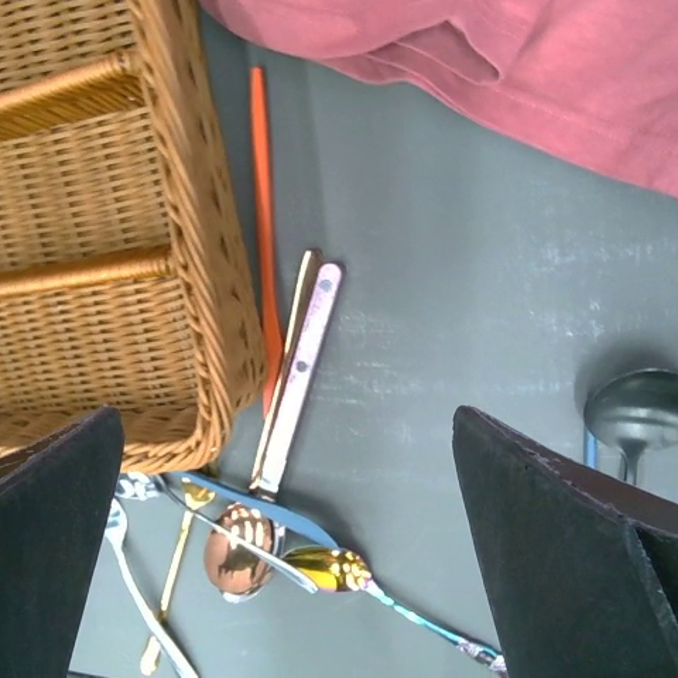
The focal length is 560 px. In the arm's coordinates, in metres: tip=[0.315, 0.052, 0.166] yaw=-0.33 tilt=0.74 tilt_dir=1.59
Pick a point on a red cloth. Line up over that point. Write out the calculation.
Red cloth: pixel (632, 91)
Going straight down, the gripper lands at: (377, 329)
Gap right in the image ≈ 0.107 m
Gap up in the image ≈ 0.110 m
Image right, in the arm's axes = (cos(yaw), sin(yaw)) = (cos(-0.33), sin(-0.33)) = (0.946, -0.324)
Image up, in the arm's axes = (-sin(yaw), cos(yaw)) = (0.324, 0.946)
Move = gap right × image right + gap up × image up = 0.107 × (0.946, -0.324) + 0.110 × (0.324, 0.946) = (0.137, 0.069) m
Goal = tip + move = (0.315, 0.052) + (0.137, 0.069) = (0.452, 0.121) m
Length of the move = √(0.137² + 0.069²) = 0.153 m
Already lined up (within 0.02 m)? 0.153 ≥ 0.02, so no
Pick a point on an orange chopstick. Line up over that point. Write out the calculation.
Orange chopstick: pixel (259, 88)
Going straight down, the gripper lands at: (377, 329)
Gap right in the image ≈ -0.062 m
Gap up in the image ≈ 0.122 m
Image right, in the arm's axes = (cos(yaw), sin(yaw)) = (cos(-0.33), sin(-0.33)) = (0.946, -0.324)
Image up, in the arm's axes = (-sin(yaw), cos(yaw)) = (0.324, 0.946)
Move = gap right × image right + gap up × image up = -0.062 × (0.946, -0.324) + 0.122 × (0.324, 0.946) = (-0.019, 0.135) m
Goal = tip + move = (0.315, 0.052) + (-0.019, 0.135) = (0.296, 0.187) m
Length of the move = √((-0.019)² + 0.135²) = 0.136 m
Already lined up (within 0.02 m)? 0.136 ≥ 0.02, so no
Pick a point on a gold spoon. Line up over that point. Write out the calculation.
Gold spoon: pixel (198, 495)
Going straight down, the gripper lands at: (377, 329)
Gap right in the image ≈ -0.110 m
Gap up in the image ≈ -0.114 m
Image right, in the arm's axes = (cos(yaw), sin(yaw)) = (cos(-0.33), sin(-0.33)) = (0.946, -0.324)
Image up, in the arm's axes = (-sin(yaw), cos(yaw)) = (0.324, 0.946)
Move = gap right × image right + gap up × image up = -0.110 × (0.946, -0.324) + (-0.114) × (0.324, 0.946) = (-0.141, -0.072) m
Goal = tip + move = (0.315, 0.052) + (-0.141, -0.072) = (0.174, -0.020) m
Length of the move = √((-0.141)² + (-0.072)²) = 0.158 m
Already lined up (within 0.02 m)? 0.158 ≥ 0.02, so no
